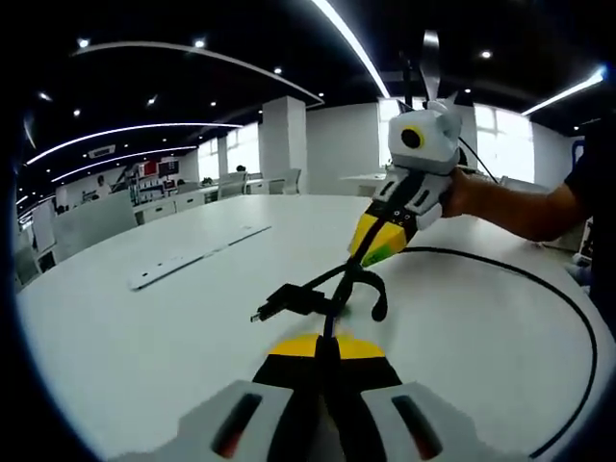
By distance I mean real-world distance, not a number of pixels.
<question>How far is point x=445, y=175 to point x=170, y=166? Tell me briefly.</question>
<answer>Between point x=445, y=175 and point x=170, y=166, the distance is 5.474 meters.</answer>
<question>Need the farther of point x=324, y=223 and point x=445, y=175 from the camera. Answer in a sentence.</question>
<answer>Between point x=324, y=223 and point x=445, y=175, the more distant from the lens is point x=324, y=223.</answer>
<question>which of point x=211, y=141 and point x=454, y=232 does the camera see from farther away
Answer in a sentence.</question>
<answer>Between point x=211, y=141 and point x=454, y=232, the one lying at greater depth is point x=211, y=141.</answer>
